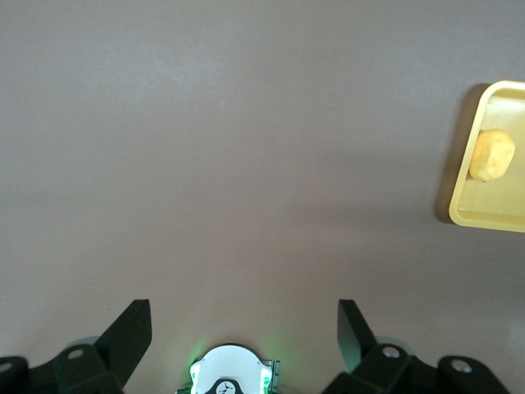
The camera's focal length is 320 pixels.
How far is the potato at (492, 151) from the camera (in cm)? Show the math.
True size ≈ 9.4 cm
Edge pixels: (485, 182), (499, 129)
Apparent size = √((499 - 485)² + (182 - 129)²) = 55 px
Depth = focal length · true size / apparent size = 320 · 9.4 / 55 = 54.7 cm
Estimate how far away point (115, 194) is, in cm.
63.9
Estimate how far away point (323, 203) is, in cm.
62.4
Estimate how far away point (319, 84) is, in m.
0.565
